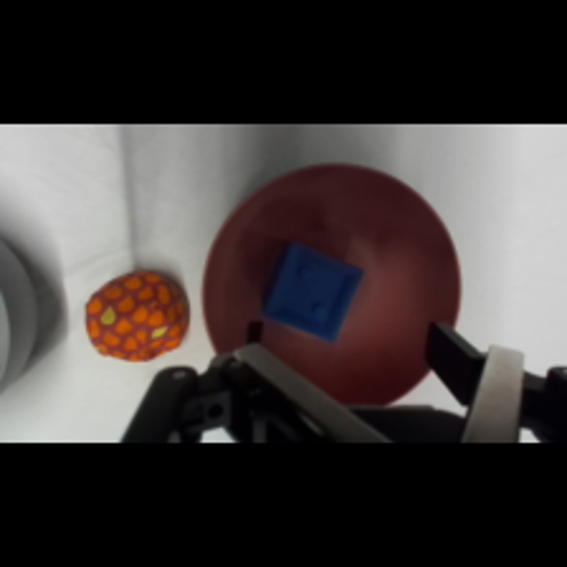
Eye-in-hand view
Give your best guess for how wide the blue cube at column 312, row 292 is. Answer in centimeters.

approx. 5.7 cm

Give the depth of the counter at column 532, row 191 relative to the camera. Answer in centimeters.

approx. 26.2 cm

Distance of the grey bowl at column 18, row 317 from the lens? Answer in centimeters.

approx. 20.7 cm

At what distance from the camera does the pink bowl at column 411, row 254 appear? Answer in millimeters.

approx. 230 mm

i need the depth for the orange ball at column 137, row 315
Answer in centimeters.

approx. 20.4 cm

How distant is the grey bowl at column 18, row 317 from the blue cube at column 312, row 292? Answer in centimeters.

approx. 20.1 cm

